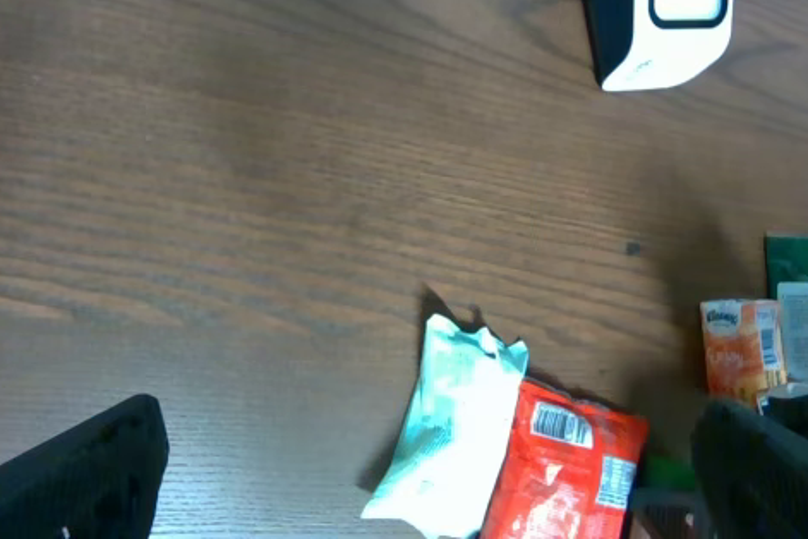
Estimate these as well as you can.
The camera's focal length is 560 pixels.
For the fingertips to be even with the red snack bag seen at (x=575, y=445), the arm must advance 193 mm.
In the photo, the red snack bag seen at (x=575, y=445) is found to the right of the gripper.
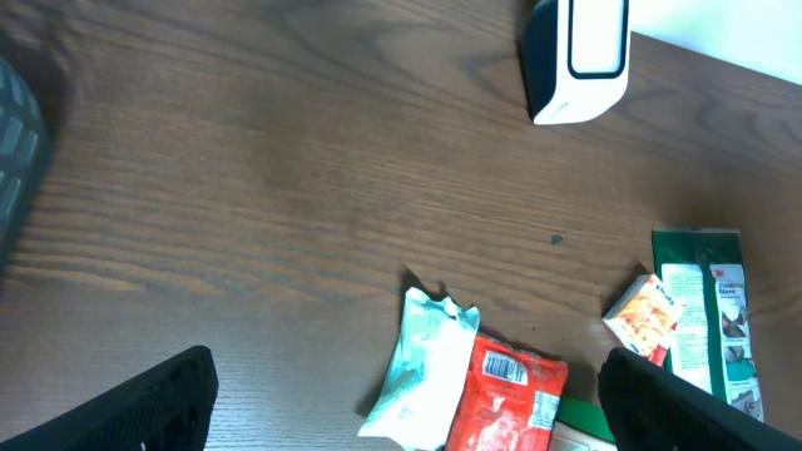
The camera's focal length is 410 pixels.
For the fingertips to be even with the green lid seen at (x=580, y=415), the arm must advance 192 mm.
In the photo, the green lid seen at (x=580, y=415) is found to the right of the gripper.
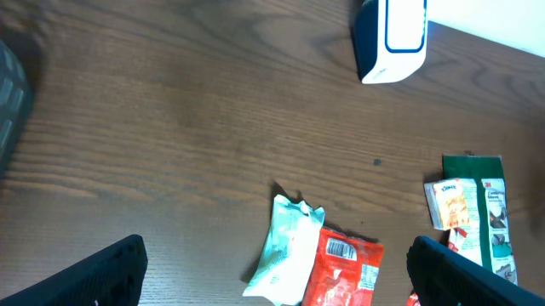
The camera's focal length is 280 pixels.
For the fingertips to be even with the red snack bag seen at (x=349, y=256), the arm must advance 197 mm.
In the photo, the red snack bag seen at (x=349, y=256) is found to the right of the gripper.
